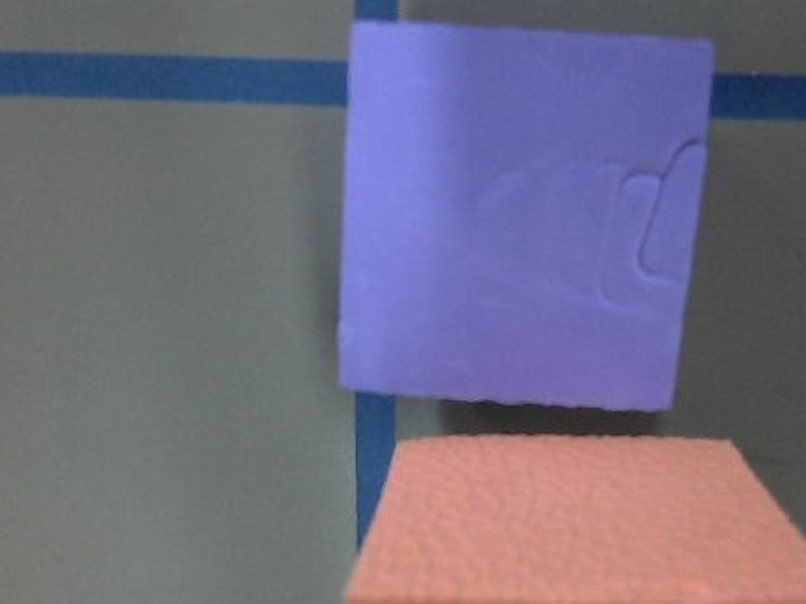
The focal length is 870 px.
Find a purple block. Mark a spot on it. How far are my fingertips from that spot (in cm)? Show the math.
Where the fingertips would meet: at (570, 585), depth ≈ 15.9 cm
Purple block: at (528, 212), depth ≈ 14.2 cm
Forward = object depth - fingertip depth = 14.2 - 15.9 = -1.7 cm
Right of the fingertips ≈ -0.8 cm
Down from the fingertips ≈ -6.5 cm
Distance = √(forward² + right² + down²) = √((-1.7)² + (-0.8)² + (-6.5)²) = 6.8 cm
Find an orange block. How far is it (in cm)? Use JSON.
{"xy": [603, 582], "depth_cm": 10.6}
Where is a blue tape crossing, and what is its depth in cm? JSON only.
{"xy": [312, 82], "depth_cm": 19.6}
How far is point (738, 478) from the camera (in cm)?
13.8
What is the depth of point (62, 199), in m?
0.20
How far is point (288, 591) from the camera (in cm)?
22.5
